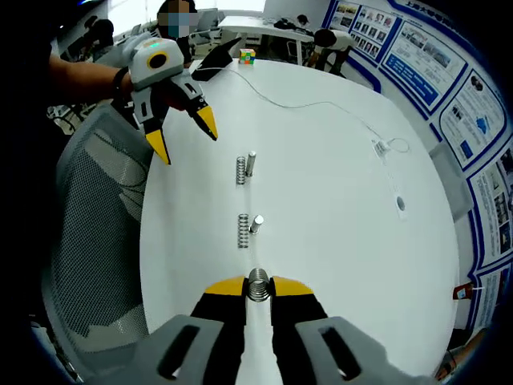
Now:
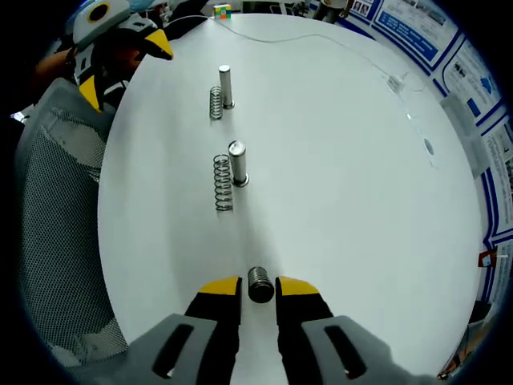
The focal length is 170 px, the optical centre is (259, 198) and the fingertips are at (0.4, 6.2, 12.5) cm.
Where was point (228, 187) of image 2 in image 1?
[246, 234]
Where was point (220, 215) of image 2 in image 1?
[240, 249]
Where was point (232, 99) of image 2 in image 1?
[252, 169]
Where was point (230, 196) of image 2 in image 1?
[247, 240]
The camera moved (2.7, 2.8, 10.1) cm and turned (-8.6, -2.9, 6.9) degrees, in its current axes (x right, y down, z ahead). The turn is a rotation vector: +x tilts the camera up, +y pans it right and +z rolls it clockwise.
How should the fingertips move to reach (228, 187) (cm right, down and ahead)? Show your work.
Same point in image 1: (246, 234)
Lens distortion: small
With the camera's turn undone = (246, 234) rotated by (8.6, 2.9, -6.9) degrees = (258, 209)
Parallax in x = 258 - 228 = 30 px
Pixels from centre = 258 - 259 = -1 px
Depth = (focal length * move right - pixels from centre * move ahead) / parallax = (170 * 2.7 - (-1) * 10.1) / 30 = (459 - (-10.1)) / 30 = 469.1 / 30 = 15.6 cm
Right of the camera = (x - centre x) * depth / focal length = (228 - 259) * 15.6 / 170 = -2.8 cm
Down from the camera = (y - centre y) * depth / focal length = (187 - 198) * 15.6 / 170 = -1.0 cm
Offset = (right, down, depth) - fingertips = (-2.8, -1.0, 15.6) - (0.4, 6.2, 12.5) = (-3.2, -7.2, 3.1) cm
Is that point where the fingertips would close? no
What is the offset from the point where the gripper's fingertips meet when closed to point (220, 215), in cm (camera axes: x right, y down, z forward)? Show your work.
Same point in image 1: (240, 249)
Lens distortion: small
With the camera's turn undone = (240, 249) rotated by (8.6, 2.9, -6.9) degrees = (254, 223)
Parallax in x = 254 - 220 = 34 px
Pixels from centre = 254 - 259 = -5 px
Depth = (focal length * move right - pixels from centre * move ahead) / parallax = (170 * 2.7 - (-5) * 10.1) / 34 = (459 - (-50.5)) / 34 = 509.5 / 34 = 15.0 cm
Right of the camera = (x - centre x) * depth / focal length = (220 - 259) * 15.0 / 170 = -3.4 cm
Down from the camera = (y - centre y) * depth / focal length = (215 - 198) * 15.0 / 170 = 1.5 cm
Offset = (right, down, depth) - fingertips = (-3.4, 1.5, 15.0) - (0.4, 6.2, 12.5) = (-3.8, -4.7, 2.5) cm
Is that point where the fingertips would close? no
